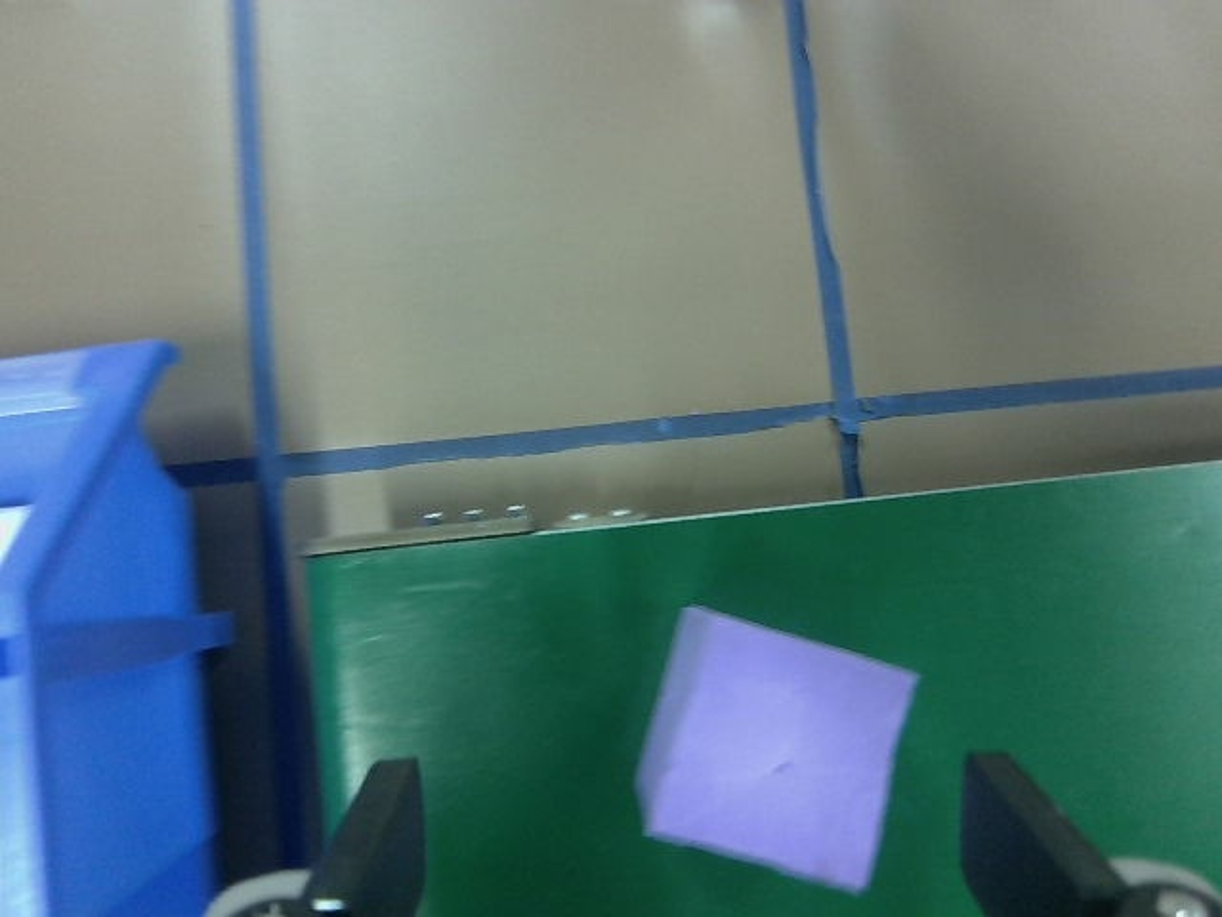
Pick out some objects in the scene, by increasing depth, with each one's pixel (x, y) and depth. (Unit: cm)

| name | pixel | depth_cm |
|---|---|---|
| blue plastic bin | [105, 793] | 26.0 |
| purple cube | [776, 749] | 28.8 |

